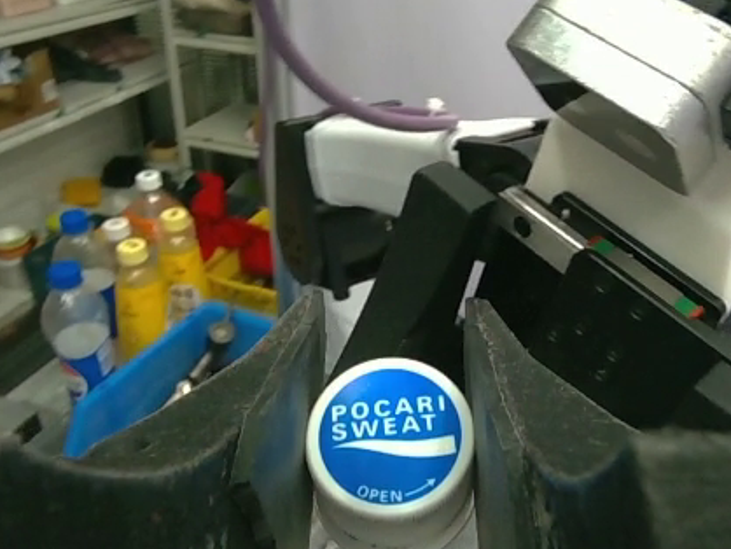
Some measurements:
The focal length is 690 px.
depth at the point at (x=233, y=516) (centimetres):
8.2
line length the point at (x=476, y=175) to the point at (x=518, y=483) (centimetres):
24.3
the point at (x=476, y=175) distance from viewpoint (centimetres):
29.9
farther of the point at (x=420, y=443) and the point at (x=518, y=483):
point at (x=420, y=443)
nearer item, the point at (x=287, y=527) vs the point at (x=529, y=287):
point at (x=287, y=527)
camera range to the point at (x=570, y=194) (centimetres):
17.0
